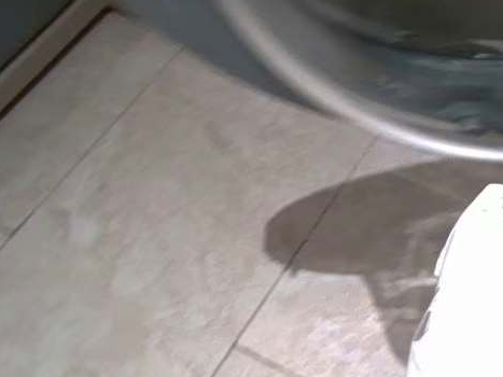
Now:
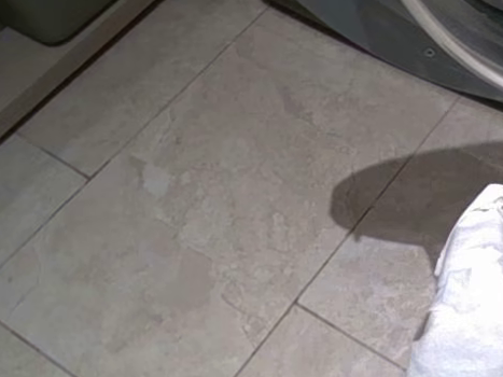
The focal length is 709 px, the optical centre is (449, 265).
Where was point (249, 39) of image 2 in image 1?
[170, 75]
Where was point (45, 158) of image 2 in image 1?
out of view
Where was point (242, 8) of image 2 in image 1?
[162, 44]
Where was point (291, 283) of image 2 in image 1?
[229, 325]
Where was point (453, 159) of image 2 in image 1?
[387, 184]
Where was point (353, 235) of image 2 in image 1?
[290, 270]
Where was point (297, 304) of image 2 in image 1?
[237, 346]
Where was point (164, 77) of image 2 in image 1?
[84, 121]
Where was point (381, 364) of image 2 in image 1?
out of view
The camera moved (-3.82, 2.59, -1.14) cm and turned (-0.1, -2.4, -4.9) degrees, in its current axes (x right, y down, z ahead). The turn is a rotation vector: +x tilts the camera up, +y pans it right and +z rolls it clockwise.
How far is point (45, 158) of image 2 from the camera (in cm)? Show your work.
Match in image 1: out of view, so can't triangulate
Estimated depth ≈ 92.1 cm
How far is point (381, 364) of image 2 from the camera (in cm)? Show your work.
Match in image 1: out of view, so can't triangulate
Estimated depth ≈ 78.8 cm
